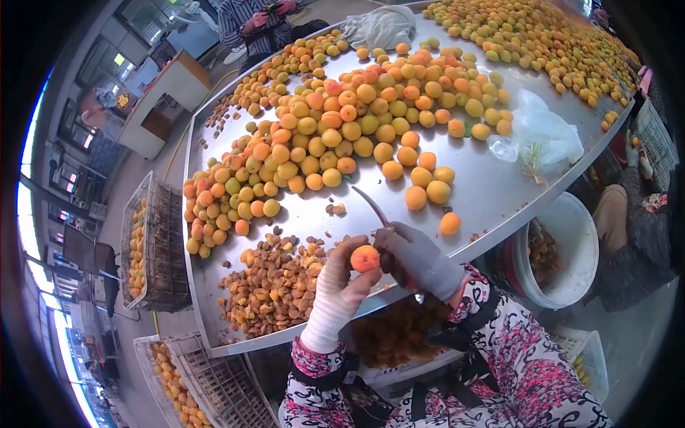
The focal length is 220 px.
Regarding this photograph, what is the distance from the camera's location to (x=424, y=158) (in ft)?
1.42

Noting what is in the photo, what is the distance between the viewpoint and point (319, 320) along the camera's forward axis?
267 mm

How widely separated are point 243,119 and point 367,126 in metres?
0.54

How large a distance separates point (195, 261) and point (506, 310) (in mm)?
740

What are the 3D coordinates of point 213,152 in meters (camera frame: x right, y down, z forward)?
(-0.544, -0.263, 0.705)

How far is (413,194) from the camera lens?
0.41 meters

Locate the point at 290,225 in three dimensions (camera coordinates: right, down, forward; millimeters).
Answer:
(-147, 14, 507)

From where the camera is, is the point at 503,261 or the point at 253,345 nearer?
the point at 253,345

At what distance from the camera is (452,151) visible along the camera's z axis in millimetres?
467

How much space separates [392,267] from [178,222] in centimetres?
86.9

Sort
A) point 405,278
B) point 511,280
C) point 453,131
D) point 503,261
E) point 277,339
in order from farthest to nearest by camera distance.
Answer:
1. point 503,261
2. point 511,280
3. point 453,131
4. point 277,339
5. point 405,278

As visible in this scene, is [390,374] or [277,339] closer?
[277,339]

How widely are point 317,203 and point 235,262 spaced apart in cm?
27.7

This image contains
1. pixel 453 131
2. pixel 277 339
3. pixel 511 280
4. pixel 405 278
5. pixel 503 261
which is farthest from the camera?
pixel 503 261

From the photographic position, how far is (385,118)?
0.47m

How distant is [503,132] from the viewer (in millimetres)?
406

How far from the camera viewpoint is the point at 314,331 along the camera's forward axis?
0.882 feet

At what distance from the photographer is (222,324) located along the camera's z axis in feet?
1.55

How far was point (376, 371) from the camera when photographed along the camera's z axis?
20.72 inches

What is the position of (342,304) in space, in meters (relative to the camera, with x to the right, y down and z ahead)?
(-0.012, 0.107, 0.262)

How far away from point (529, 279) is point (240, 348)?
68.7 cm

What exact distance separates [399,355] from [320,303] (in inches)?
15.43
